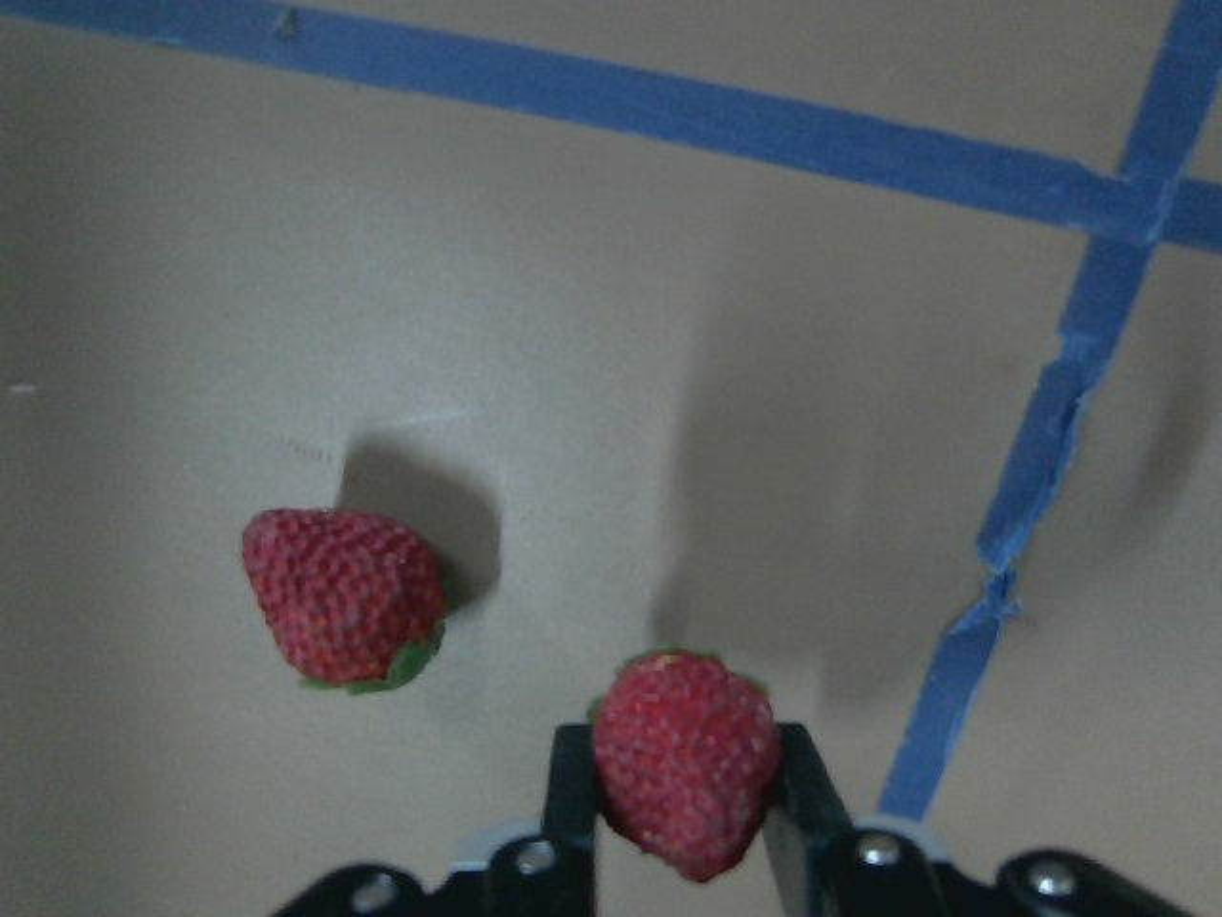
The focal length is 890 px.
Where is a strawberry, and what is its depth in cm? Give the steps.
Pixel: (684, 726)
Endpoints: (598, 703), (765, 808)
Size in the image = √((765 − 598)² + (808 − 703)²) = 197 px
Real size ≈ 3.1 cm
Distance from the camera = focal length × real size / size in the image = 890 × 3.1 / 197 = 14.0 cm
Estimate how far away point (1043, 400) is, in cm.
14.6
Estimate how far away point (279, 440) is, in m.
0.17
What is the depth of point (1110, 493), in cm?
15.0
